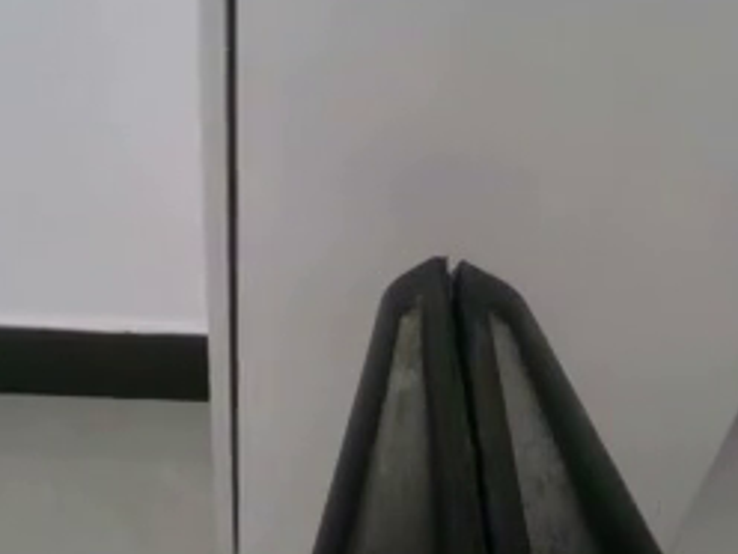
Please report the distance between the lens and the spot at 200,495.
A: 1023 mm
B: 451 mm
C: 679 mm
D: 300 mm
C

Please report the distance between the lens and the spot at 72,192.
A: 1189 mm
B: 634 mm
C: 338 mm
B

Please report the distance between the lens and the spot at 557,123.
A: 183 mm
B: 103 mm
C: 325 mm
C

